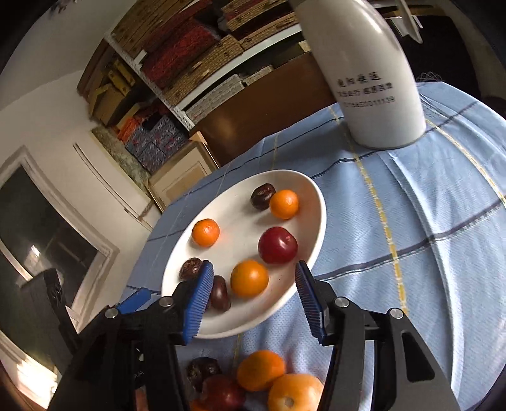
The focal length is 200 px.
If you swept your eyes up from the bottom edge of the picture, which of the tall white jug or the orange at (x=249, y=278) would you come to first? -> the orange
In OpenGL-style texture coordinates with v = 0 at the bottom of the image, which has the smaller v, the orange at (x=249, y=278) or the tall white jug? -> the orange
Should I advise someone starting from the red fruit at (x=278, y=245) to search to the right in the image for the tall white jug? -> yes
If I want to set a napkin beside the red fruit at (x=278, y=245) on the side away from the tall white jug, which side of the red fruit at (x=278, y=245) is that in the image, left or right? -> left
